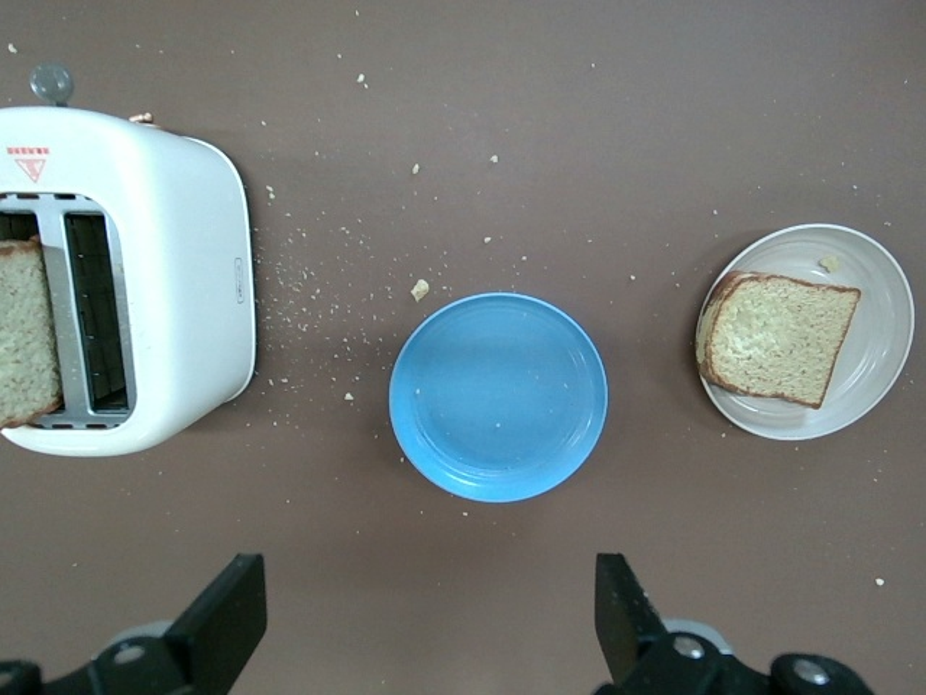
1. After spinning the image half a turn, is the toaster on the left-hand side?
(a) yes
(b) no
(b)
2. Which way should the toaster slide to get closer to the centre of the photo, right or left?
(a) right
(b) left
(a)
